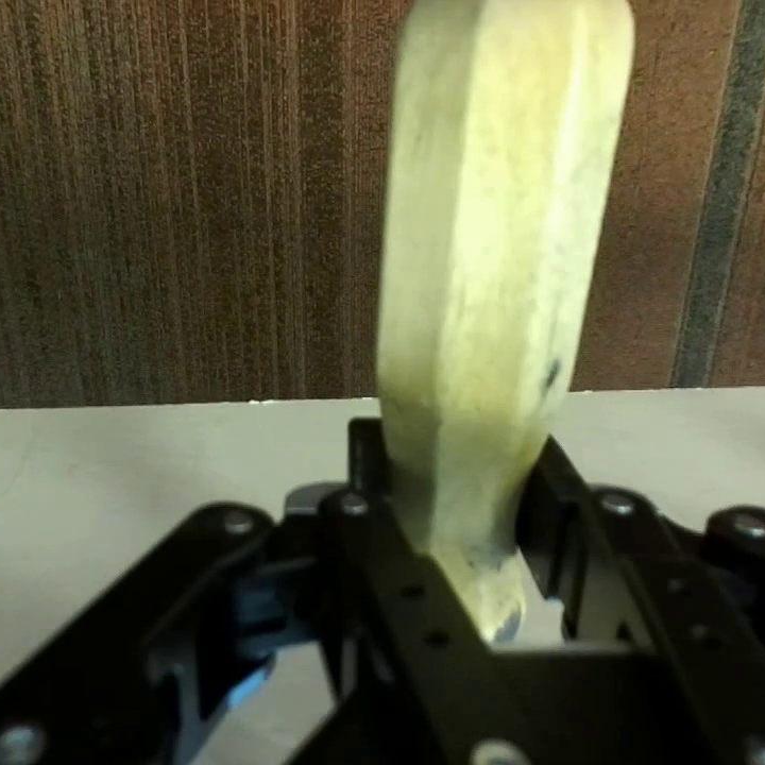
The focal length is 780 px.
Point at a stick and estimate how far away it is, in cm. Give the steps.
Position in the image: (502, 267)
Edge pixels: (379, 299), (581, 324)
Size in pixels = √((581 − 379)² + (324 − 299)²) = 204 px
Real size ≈ 3.3 cm
Depth = focal length × real size ÷ size in pixels = 780 × 3.3 ÷ 204 = 12.6 cm
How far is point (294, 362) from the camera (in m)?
1.06
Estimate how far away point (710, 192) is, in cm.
103.7
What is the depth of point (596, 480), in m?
0.37
